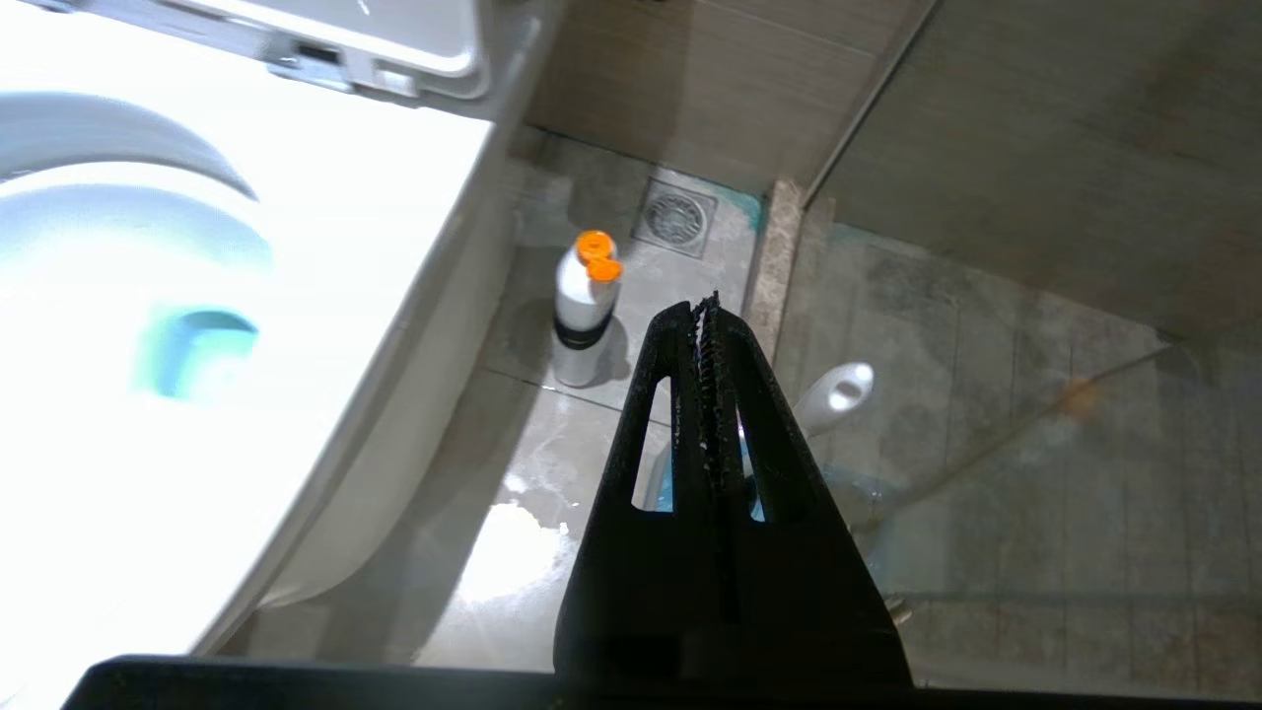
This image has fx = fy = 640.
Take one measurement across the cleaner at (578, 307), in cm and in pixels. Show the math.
True span ~ 5.5 cm
Edges: (555, 304), (612, 312)
Span in the image = sqrt((612 - 555)**2 + (312 - 304)**2) = 58 px
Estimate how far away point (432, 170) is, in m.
0.387
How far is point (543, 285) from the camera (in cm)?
83.8
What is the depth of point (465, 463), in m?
0.745
